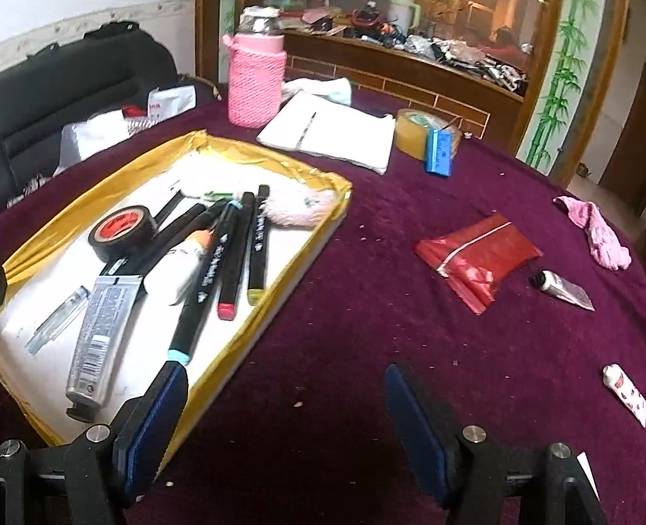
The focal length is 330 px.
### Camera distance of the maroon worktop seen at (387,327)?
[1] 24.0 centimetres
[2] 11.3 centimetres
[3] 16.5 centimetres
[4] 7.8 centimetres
1

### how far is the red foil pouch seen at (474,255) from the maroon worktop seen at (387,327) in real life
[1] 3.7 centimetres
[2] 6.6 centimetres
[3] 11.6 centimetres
3

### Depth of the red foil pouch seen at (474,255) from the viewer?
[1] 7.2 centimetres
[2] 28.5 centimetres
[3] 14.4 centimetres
2

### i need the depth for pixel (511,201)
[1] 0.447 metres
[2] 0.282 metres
1

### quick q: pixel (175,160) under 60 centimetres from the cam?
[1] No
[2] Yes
2

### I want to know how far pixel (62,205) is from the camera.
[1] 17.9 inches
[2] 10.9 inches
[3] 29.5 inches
2

